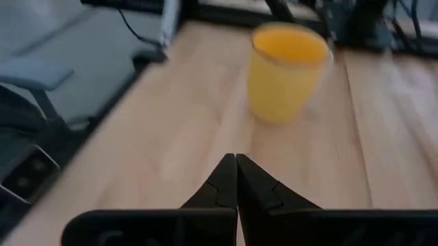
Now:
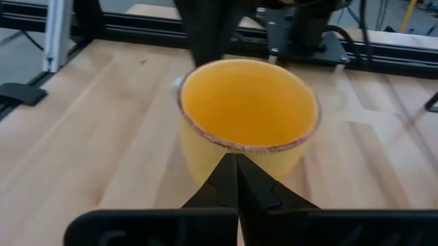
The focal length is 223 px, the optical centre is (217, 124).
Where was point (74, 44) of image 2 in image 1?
[177, 24]
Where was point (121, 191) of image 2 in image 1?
[232, 119]
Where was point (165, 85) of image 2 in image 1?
[248, 57]
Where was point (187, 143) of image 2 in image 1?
[293, 83]
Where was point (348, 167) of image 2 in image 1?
[388, 122]
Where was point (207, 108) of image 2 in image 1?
hidden
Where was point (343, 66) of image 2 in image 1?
[391, 51]
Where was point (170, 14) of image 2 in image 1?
[244, 3]
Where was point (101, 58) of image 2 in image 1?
[197, 35]
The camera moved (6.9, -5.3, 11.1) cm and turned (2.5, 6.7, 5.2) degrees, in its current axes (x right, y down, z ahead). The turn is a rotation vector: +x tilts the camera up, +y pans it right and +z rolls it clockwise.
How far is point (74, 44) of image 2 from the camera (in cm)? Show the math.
In image 1: (177, 24)
Lens distortion: small
Without the rotation = (177, 24) rotated by (-2.5, -6.7, -5.2) degrees = (142, 38)
Disparity in x = 142 - 74 = 68 px
Pixels from centre = 142 - 217 = -75 px
Depth = (focal length · move right - pixels from centre · move ahead) / disparity = (223 · 6.9 - (-75) · 11.1) / 68 = (1538.7 - (-832.5)) / 68 = 2371.2 / 68 = 34.9 cm
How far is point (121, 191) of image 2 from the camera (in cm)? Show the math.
In image 1: (232, 119)
Lens distortion: small
Without the rotation = (232, 119) rotated by (-2.5, -6.7, -5.2) degrees = (206, 129)
Disparity in x = 206 - 121 = 85 px
Pixels from centre = 206 - 217 = -11 px
Depth = (focal length · move right - pixels from centre · move ahead) / disparity = (223 · 6.9 - (-11) · 11.1) / 85 = (1538.7 - (-122.1)) / 85 = 1660.8 / 85 = 19.5 cm
